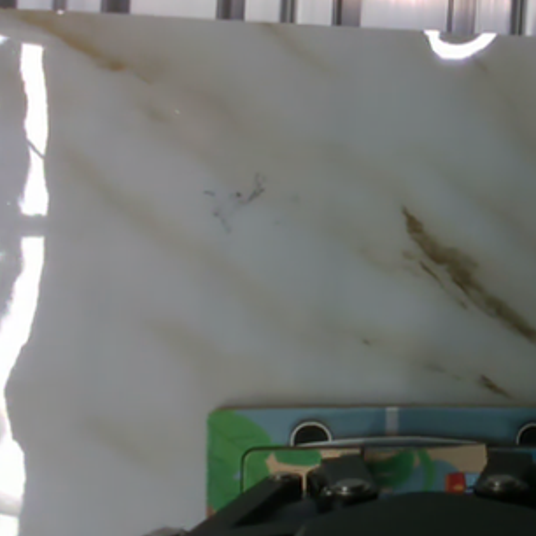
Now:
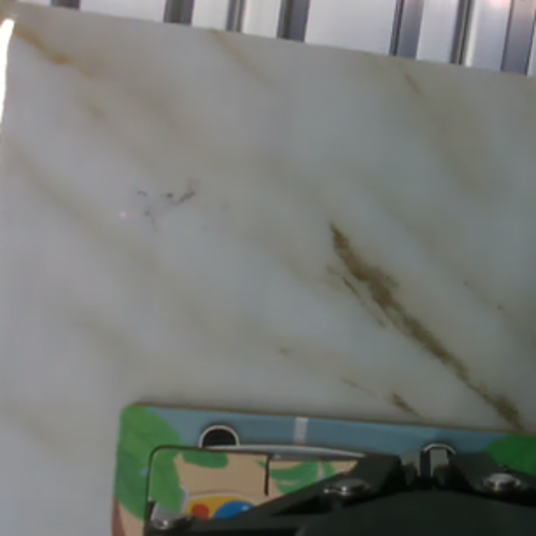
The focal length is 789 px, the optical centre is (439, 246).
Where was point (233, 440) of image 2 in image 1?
[325, 436]
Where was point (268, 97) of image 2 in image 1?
[329, 84]
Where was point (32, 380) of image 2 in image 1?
[112, 394]
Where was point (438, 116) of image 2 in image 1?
[503, 89]
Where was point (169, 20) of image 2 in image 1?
[220, 15]
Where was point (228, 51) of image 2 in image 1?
[284, 42]
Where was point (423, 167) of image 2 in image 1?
[492, 142]
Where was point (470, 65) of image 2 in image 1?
[531, 34]
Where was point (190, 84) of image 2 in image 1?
[248, 79]
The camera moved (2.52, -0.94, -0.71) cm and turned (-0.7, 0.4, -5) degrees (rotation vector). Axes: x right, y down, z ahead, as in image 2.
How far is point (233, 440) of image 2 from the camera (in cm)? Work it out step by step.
Same point in image 1: (325, 436)
Lens distortion: small
With the camera's turn undone = (325, 436) rotated by (0.7, -0.4, 5) degrees = (304, 415)
Disparity in x = 304 - 233 = 71 px
Pixels from centre = 304 - 439 = -135 px
Depth = (focal length * move right - pixels from centre * move ahead) / disparity = (789 * 2.52 - (-135) * (-0.71)) / 71 = (1988.28 - 95.85) / 71 = 1892.43 / 71 = 26.7 cm
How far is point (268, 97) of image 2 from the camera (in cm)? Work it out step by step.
Same point in image 1: (329, 84)
Lens distortion: small
With the camera's turn undone = (329, 84) rotated by (0.7, -0.4, 5) degrees = (338, 65)
Disparity in x = 338 - 268 = 70 px
Pixels from centre = 338 - 439 = -101 px
Depth = (focal length * move right - pixels from centre * move ahead) / disparity = (789 * 2.52 - (-101) * (-0.71)) / 70 = (1988.28 - 71.71) / 70 = 1916.57 / 70 = 27.4 cm
